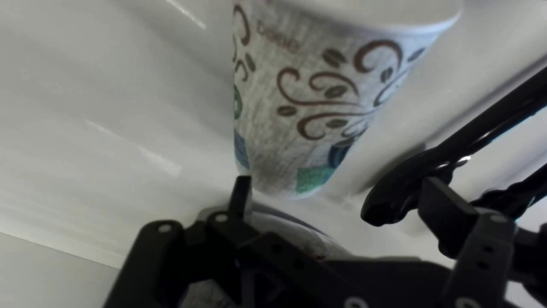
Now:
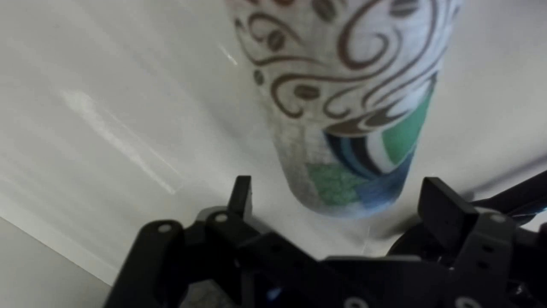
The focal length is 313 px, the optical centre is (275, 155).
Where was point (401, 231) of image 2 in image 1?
[372, 184]
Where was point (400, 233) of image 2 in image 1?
[371, 186]
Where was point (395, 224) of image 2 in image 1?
[364, 180]
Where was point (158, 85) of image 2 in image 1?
[131, 111]
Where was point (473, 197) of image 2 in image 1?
[425, 147]
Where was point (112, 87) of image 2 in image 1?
[92, 121]
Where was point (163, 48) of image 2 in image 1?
[126, 81]
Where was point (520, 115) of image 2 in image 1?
[448, 75]
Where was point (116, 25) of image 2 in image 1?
[79, 70]
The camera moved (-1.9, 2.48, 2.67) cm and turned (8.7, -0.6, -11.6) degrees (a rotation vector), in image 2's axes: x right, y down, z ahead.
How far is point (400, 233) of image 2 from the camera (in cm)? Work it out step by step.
Match in image 1: (371, 186)
Lens distortion: small
Corrected for the turn = (371, 186) rotated by (-8.7, 0.6, 11.6) degrees = (364, 255)
Parallax in x = 364 - 400 = -36 px
Pixels from centre = 364 - 275 = 89 px
Depth = (focal length · move right - pixels from centre · move ahead) / parallax = (313 · (-1.9) - 89 · 2.67) / (-36) = (-594.7 - 237.63) / (-36) = -832.33 / (-36) = 23.1 cm
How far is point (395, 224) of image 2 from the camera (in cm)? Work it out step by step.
Match in image 1: (364, 180)
Lens distortion: small
Corrected for the turn = (364, 180) rotated by (-8.7, 0.6, 11.6) degrees = (358, 247)
Parallax in x = 358 - 395 = -37 px
Pixels from centre = 358 - 275 = 83 px
Depth = (focal length · move right - pixels from centre · move ahead) / parallax = (313 · (-1.9) - 83 · 2.67) / (-37) = (-594.7 - 221.61) / (-37) = -816.31 / (-37) = 22.1 cm
